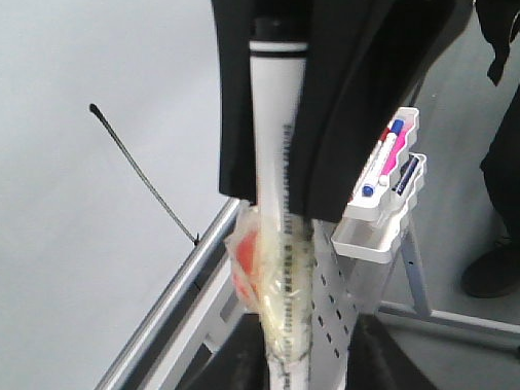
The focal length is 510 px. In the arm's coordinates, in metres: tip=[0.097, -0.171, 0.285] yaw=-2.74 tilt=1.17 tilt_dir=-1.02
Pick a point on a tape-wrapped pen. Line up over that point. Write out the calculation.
Tape-wrapped pen: at (277, 114)
Where the gripper would land: (305, 350)
Offset right in the picture ≈ 0.013 m (measured parallel to the ground, though from here the point appears left of the landing spot)
Offset up in the picture ≈ 0.008 m
Picture right, in the arm's axes = (cos(yaw), sin(yaw)) = (cos(-2.74), sin(-2.74)) = (-0.920, -0.391)
Picture up, in the arm's axes = (-sin(yaw), cos(yaw)) = (0.391, -0.920)
Move = offset right × picture right + offset up × picture up = 0.013 × (-0.920, -0.391) + 0.008 × (0.391, -0.920) = (-0.009, -0.012) m
New position = tip + move = (0.097, -0.171) + (-0.009, -0.012) = (0.088, -0.183) m
Distance to move = √((-0.009)² + (-0.012)²) = 0.015 m
Lined up before the move (within 0.02 m)? 0.015 < 0.02, so yes
